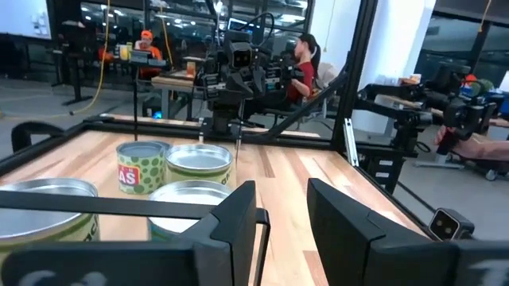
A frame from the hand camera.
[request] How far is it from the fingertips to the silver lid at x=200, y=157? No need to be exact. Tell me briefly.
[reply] Estimated at 17cm.
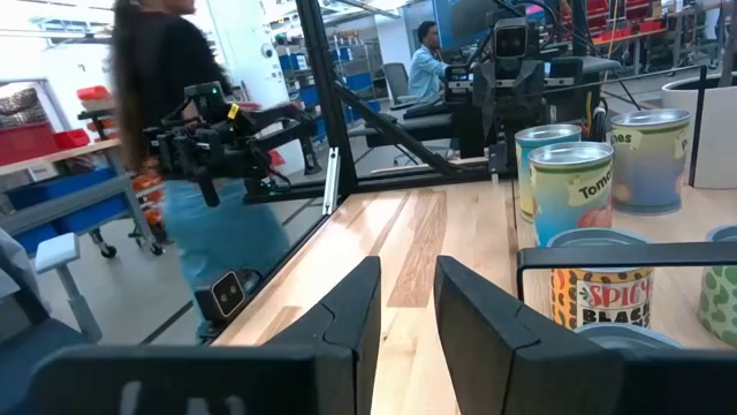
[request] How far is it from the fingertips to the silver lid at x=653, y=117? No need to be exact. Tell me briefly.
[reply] Estimated at 41cm.
